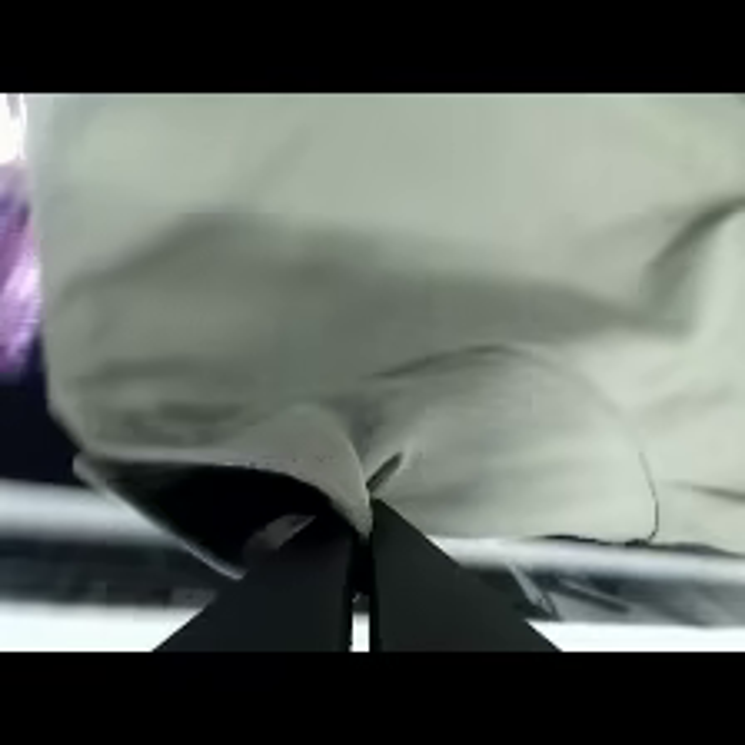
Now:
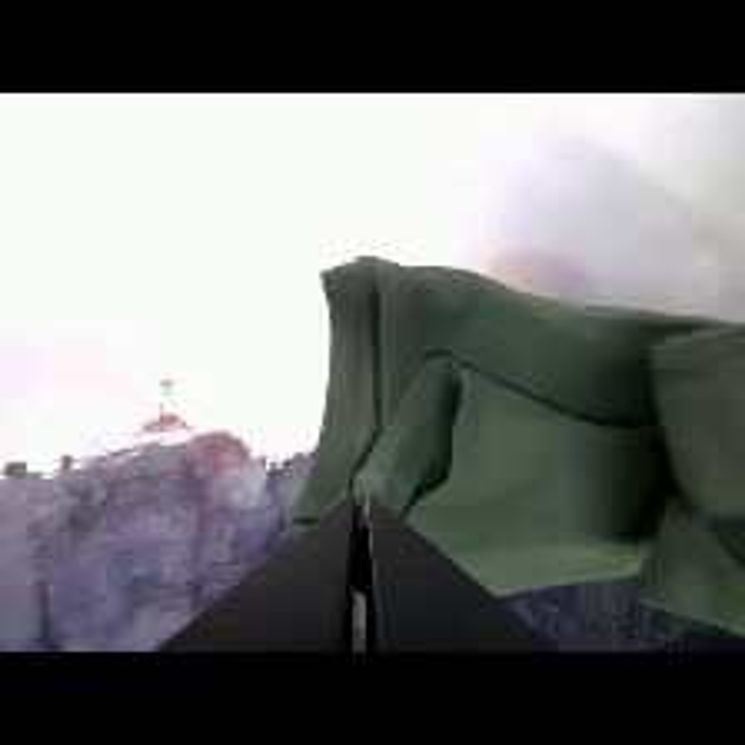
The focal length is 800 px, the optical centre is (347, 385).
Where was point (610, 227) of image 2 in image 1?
out of view
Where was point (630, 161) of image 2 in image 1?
out of view
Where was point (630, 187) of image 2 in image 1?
out of view
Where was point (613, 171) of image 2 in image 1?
out of view
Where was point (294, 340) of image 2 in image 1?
out of view
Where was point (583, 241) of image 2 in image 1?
out of view
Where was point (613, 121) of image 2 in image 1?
out of view
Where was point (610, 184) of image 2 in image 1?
out of view
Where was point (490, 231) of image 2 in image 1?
out of view
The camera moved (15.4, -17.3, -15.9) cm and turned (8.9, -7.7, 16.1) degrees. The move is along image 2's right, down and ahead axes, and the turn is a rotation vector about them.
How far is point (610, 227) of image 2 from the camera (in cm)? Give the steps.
Same point in image 1: out of view, so can't triangulate
Estimated depth ≈ 53.7 cm
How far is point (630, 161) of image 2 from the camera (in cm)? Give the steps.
Same point in image 1: out of view, so can't triangulate
Estimated depth ≈ 53.4 cm
